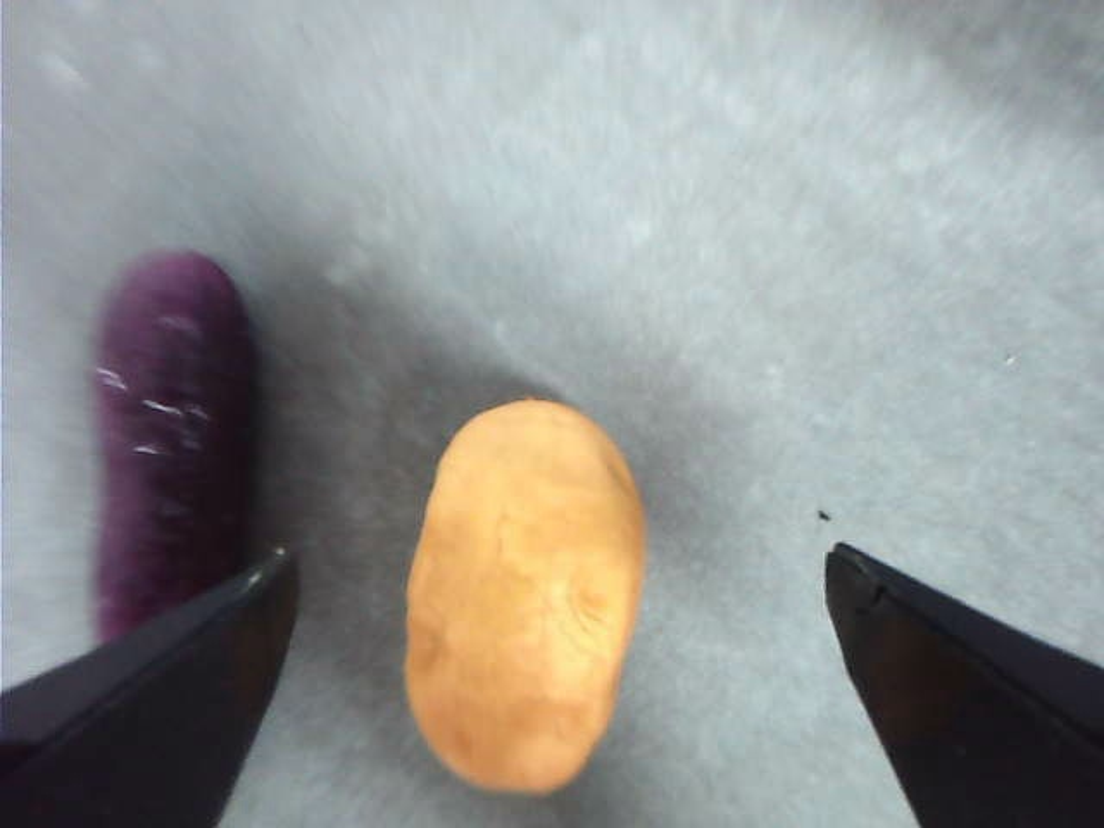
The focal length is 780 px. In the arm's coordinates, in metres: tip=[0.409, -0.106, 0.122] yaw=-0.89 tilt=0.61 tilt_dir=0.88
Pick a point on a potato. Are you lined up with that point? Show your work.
Potato: at (525, 592)
Spot straight below the gripper: (599, 583)
Gap right in the image ≈ -0.016 m
Gap up in the image ≈ -0.002 m
Image right, in the arm's axes = (cos(yaw), sin(yaw)) = (cos(-0.89), sin(-0.89)) = (0.629, -0.777)
Image up, in the arm's axes = (-sin(yaw), cos(yaw)) = (0.777, 0.629)
Move = gap right × image right + gap up × image up = -0.016 × (0.629, -0.777) + (-0.002) × (0.777, 0.629) = (-0.012, 0.011) m
Goal = tip + move = (0.409, -0.106) + (-0.012, 0.011) = (0.397, -0.095) m
Distance to move = √((-0.012)² + 0.011²) = 0.016 m
Lined up (within 0.02 m)? 0.016 < 0.02, so yes
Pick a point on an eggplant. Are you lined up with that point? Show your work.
Eggplant: at (168, 442)
Spot straight below the gripper: (599, 583)
Gap right in the image ≈ -0.122 m
Gap up in the image ≈ 0.041 m
Image right, in the arm's axes = (cos(yaw), sin(yaw)) = (cos(-0.89), sin(-0.89)) = (0.629, -0.777)
Image up, in the arm's axes = (-sin(yaw), cos(yaw)) = (0.777, 0.629)
Move = gap right × image right + gap up × image up = -0.122 × (0.629, -0.777) + 0.041 × (0.777, 0.629) = (-0.045, 0.121) m
Goal = tip + move = (0.409, -0.106) + (-0.045, 0.121) = (0.364, 0.015) m
Distance to move = √((-0.045)² + 0.121²) = 0.129 m
Lined up (within 0.02 m)? 0.129 ≥ 0.02, so no
